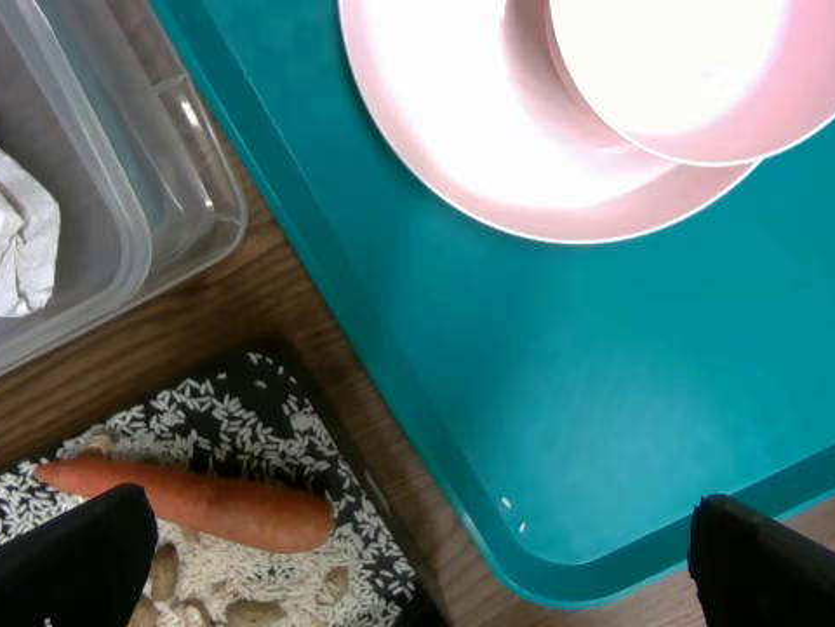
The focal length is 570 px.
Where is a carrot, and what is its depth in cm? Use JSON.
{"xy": [277, 519], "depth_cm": 24.6}
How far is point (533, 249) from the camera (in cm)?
24.8
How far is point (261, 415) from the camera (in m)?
0.262
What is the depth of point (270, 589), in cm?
28.4
